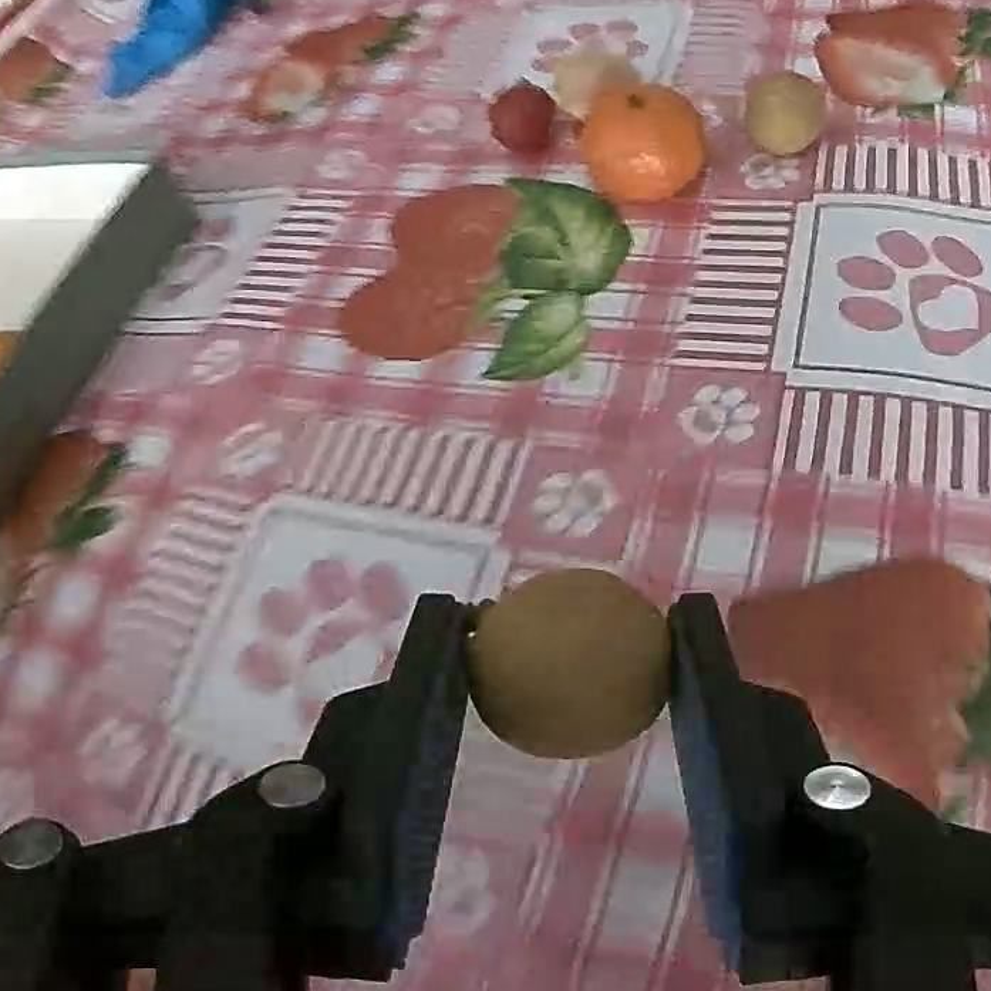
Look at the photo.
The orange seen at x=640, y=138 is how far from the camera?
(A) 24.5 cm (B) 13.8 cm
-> (A)
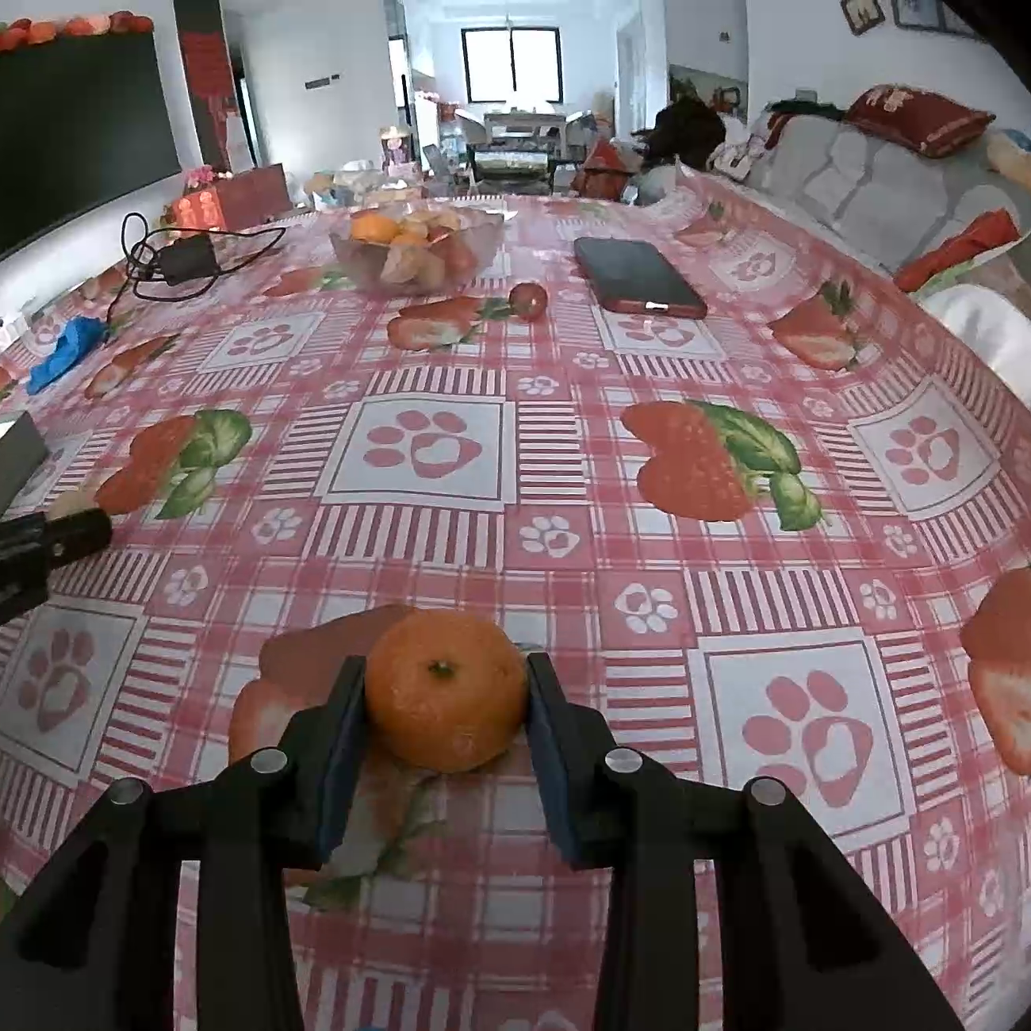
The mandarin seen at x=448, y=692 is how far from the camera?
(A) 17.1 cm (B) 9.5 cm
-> (B)
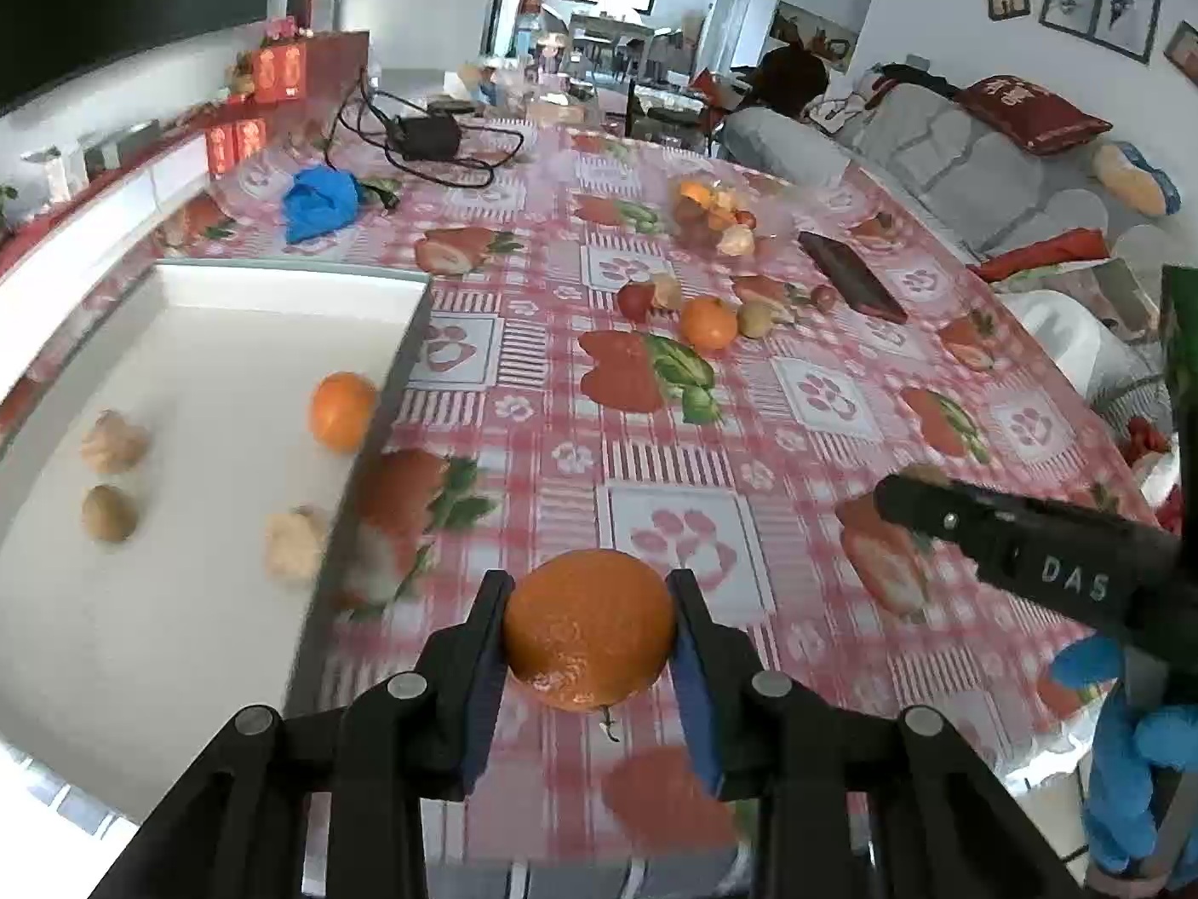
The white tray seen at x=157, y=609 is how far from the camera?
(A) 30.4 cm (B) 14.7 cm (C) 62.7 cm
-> (B)
